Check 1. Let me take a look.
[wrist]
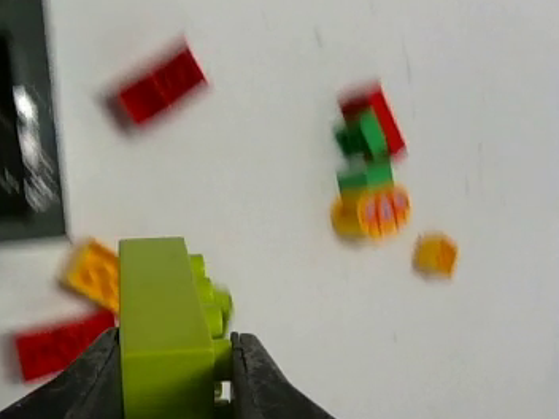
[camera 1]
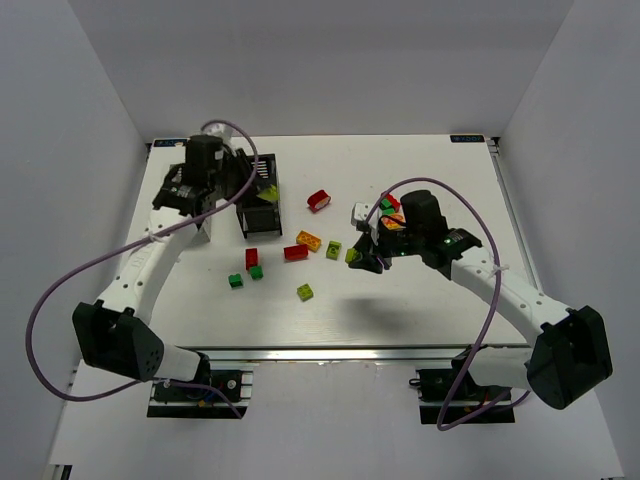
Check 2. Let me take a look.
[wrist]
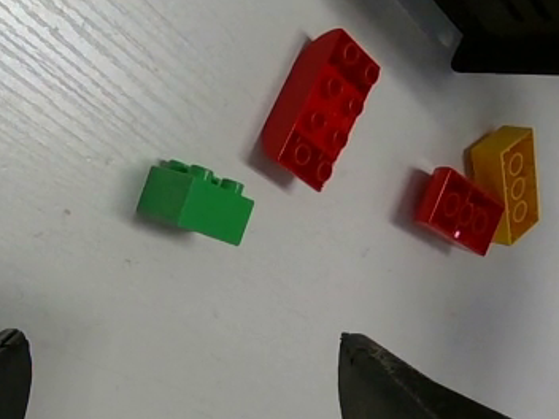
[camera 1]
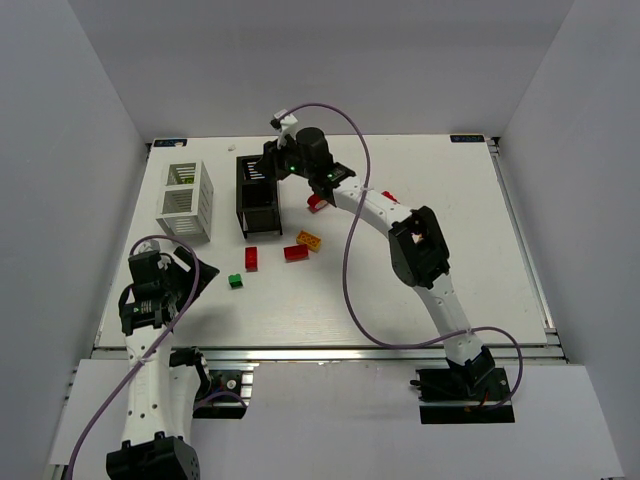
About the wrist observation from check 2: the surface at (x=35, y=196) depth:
22.1cm
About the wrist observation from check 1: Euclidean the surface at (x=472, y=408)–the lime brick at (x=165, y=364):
59.3cm
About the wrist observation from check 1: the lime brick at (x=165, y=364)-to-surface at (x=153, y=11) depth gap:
31.1cm
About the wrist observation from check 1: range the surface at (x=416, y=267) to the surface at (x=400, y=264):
2.3cm
